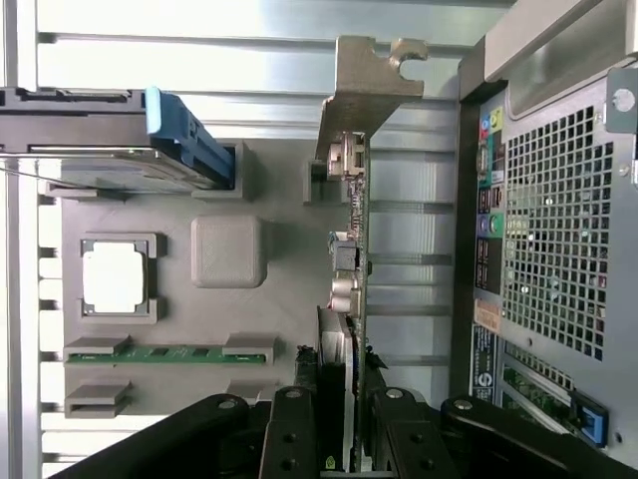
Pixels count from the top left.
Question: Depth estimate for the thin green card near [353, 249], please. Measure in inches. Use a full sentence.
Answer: Seen from the camera, the thin green card near [353, 249] lies at a depth of 5.7 in.

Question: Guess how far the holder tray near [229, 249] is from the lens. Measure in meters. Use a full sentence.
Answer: The camera sees the holder tray near [229, 249] at a depth of 0.154 m.

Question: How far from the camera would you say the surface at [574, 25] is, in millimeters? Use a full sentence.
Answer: In this image, the depth of the surface at [574, 25] is roughly 187 mm.

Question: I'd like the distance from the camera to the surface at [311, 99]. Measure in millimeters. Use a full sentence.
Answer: The surface at [311, 99] has a depth from the camera of 297 mm.

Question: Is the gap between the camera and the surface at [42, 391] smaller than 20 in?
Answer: Yep.

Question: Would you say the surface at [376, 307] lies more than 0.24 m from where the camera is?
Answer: Yep.

